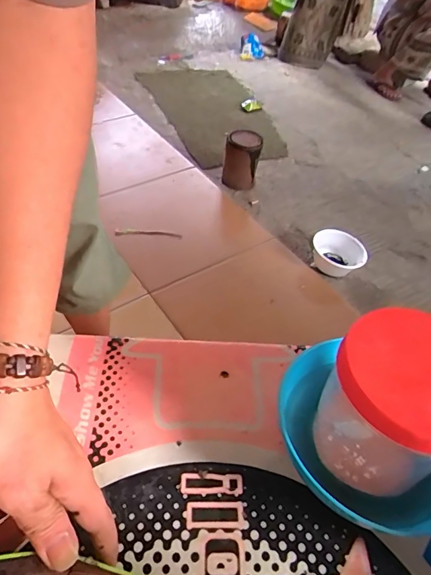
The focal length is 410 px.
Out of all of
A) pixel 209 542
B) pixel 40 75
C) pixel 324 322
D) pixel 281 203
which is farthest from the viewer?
pixel 281 203

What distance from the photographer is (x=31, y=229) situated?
0.23m

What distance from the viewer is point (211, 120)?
158.5 cm

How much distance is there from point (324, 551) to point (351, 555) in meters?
0.02

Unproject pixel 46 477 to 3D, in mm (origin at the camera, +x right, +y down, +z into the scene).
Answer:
(-89, 101, 218)

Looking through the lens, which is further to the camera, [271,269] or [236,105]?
[236,105]

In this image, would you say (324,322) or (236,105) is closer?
(324,322)

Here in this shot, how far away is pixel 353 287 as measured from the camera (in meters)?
1.05

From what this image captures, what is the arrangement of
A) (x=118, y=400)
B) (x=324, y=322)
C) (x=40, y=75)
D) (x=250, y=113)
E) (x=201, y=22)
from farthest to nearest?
(x=201, y=22) → (x=250, y=113) → (x=324, y=322) → (x=118, y=400) → (x=40, y=75)

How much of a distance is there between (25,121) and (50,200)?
43 millimetres

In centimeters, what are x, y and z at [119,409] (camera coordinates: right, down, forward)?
(-8.5, 10.8, 36.5)

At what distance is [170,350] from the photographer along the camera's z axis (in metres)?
0.42

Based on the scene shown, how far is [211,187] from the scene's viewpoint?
1.30m

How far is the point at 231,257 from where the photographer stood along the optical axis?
1.11 m

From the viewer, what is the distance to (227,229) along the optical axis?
122.3cm

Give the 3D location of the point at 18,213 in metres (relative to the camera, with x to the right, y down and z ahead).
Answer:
(-0.106, -0.040, 0.222)

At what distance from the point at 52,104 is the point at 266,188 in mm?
1203

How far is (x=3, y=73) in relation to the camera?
0.21m

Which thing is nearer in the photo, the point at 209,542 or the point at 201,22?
the point at 209,542

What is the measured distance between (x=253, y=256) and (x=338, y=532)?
85.2 cm

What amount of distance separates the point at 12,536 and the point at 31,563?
42 millimetres

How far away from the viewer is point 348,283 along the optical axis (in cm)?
106.0

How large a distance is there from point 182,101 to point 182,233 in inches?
30.64
